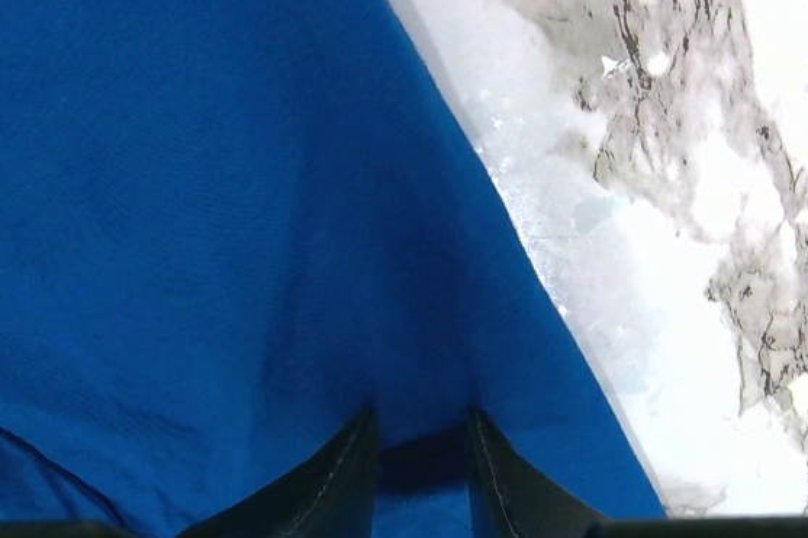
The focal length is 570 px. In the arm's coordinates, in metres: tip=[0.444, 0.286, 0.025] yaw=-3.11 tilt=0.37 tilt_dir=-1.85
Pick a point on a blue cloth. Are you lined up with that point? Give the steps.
Blue cloth: at (245, 235)
Going straight down, the gripper lands at: (421, 423)
Error right in the image: about -0.035 m
Error up in the image: about 0.053 m
Image right, in the arm's axes = (cos(yaw), sin(yaw)) = (cos(-3.11), sin(-3.11)) = (-1.000, -0.032)
Image up, in the arm's axes = (-sin(yaw), cos(yaw)) = (0.032, -1.000)
Move = error right * image right + error up * image up = -0.035 * (-1.000, -0.032) + 0.053 * (0.032, -1.000) = (0.037, -0.052) m
Target = tip + move = (0.444, 0.286) + (0.037, -0.052) = (0.481, 0.234) m
Distance to move = sqrt(0.037^2 + (-0.052)^2) = 0.064 m
Lined up (within 0.02 m)? 0.064 >= 0.02, so no
